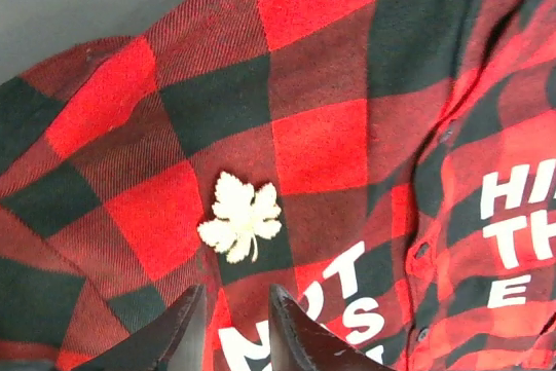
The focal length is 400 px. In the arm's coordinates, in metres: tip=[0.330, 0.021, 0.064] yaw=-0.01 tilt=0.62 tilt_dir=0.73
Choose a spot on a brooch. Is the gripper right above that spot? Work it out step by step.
Brooch: at (241, 217)
Going straight down, the gripper lands at: (198, 254)
Offset right in the picture ≈ 0.021 m
Offset up in the picture ≈ 0.013 m
Picture right, in the arm's axes = (cos(yaw), sin(yaw)) = (cos(-0.01), sin(-0.01)) = (1.000, -0.010)
Picture up, in the arm's axes = (-sin(yaw), cos(yaw)) = (0.010, 1.000)
Move = offset right × picture right + offset up × picture up = 0.021 × (1.000, -0.010) + 0.013 × (0.010, 1.000) = (0.021, 0.013) m
Goal = tip + move = (0.330, 0.021) + (0.021, 0.013) = (0.351, 0.034) m
Length of the move = √(0.021² + 0.013²) = 0.025 m
Lined up (within 0.02 m)? 0.025 ≥ 0.02, so no
